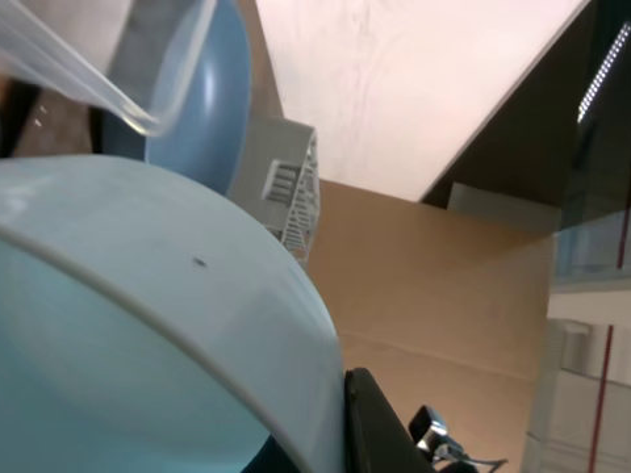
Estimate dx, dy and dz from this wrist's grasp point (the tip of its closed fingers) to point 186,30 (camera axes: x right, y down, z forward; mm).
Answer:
(-61, -126, 98)

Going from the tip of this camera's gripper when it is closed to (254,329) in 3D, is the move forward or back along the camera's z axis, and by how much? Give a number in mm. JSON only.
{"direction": "back", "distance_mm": 27}

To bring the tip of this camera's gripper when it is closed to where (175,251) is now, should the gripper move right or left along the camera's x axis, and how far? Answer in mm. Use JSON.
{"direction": "left", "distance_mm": 25}

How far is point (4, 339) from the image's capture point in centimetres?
12.1

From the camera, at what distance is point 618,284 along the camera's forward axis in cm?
211.4

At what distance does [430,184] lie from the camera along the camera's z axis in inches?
41.64

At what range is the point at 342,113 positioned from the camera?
78.9cm

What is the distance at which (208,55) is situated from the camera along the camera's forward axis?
397 millimetres

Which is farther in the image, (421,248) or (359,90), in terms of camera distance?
(421,248)

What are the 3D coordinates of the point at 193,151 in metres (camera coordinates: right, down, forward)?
(-0.121, -0.085, 0.432)

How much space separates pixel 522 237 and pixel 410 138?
57.4 cm

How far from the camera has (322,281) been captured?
3.910 feet

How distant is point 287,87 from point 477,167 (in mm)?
525

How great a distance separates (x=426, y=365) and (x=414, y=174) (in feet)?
1.688

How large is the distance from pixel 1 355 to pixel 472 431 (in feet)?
3.924

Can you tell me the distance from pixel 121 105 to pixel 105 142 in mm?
146

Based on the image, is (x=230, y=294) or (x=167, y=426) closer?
(x=230, y=294)

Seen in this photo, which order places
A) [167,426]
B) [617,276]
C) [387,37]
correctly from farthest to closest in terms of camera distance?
[617,276] > [387,37] > [167,426]

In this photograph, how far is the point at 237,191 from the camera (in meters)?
0.596

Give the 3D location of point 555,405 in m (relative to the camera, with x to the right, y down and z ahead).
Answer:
(1.558, 1.098, 2.688)

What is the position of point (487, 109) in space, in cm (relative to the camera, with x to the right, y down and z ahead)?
(26.9, -19.9, 65.6)

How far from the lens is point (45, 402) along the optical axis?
0.415 feet

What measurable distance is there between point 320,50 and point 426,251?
0.723m

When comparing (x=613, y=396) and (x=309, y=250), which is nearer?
(x=309, y=250)

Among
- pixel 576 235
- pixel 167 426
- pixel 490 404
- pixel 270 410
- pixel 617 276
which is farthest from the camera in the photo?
pixel 576 235

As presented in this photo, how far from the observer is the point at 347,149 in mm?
963

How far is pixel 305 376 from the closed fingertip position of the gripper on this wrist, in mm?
27
